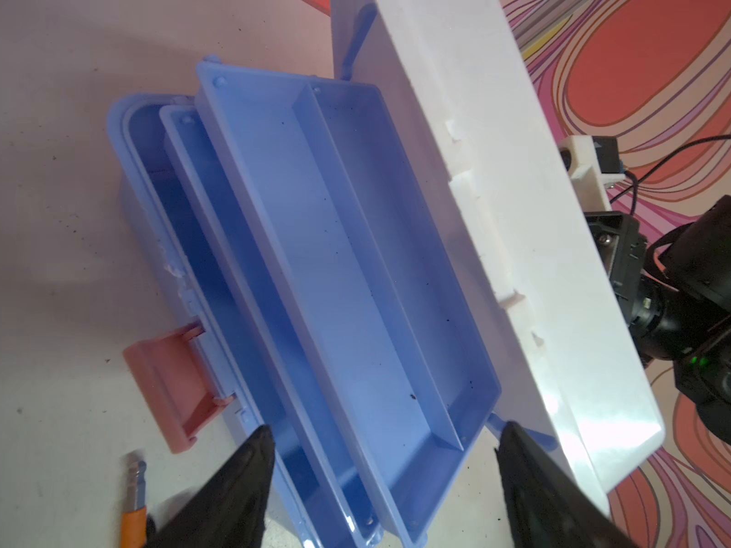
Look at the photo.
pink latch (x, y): [171, 389]
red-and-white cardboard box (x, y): can't see any red-and-white cardboard box
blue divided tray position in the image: [346, 265]
